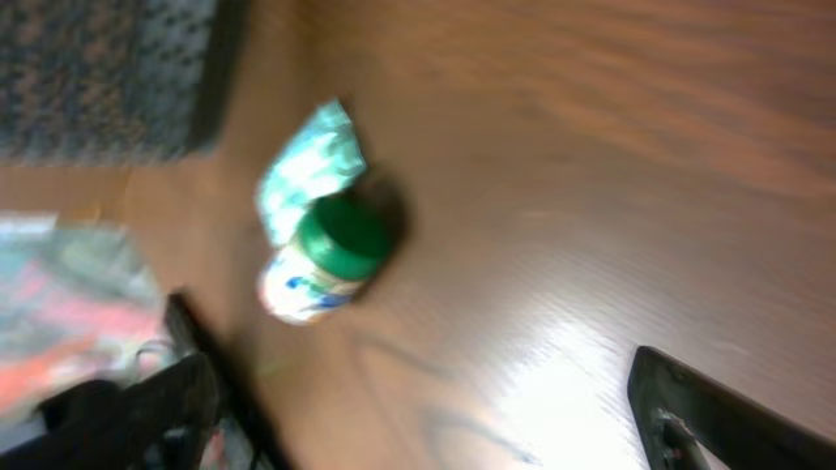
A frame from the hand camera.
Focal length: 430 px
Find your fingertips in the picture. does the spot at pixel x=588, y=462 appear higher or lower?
Lower.
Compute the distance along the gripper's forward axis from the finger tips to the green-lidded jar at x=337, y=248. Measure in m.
Roughly 0.190 metres.
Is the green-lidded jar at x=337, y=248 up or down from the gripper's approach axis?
Down.
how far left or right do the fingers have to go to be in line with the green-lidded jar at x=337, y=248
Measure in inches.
2.1 inches left.
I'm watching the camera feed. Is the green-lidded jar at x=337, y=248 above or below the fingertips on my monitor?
Above.
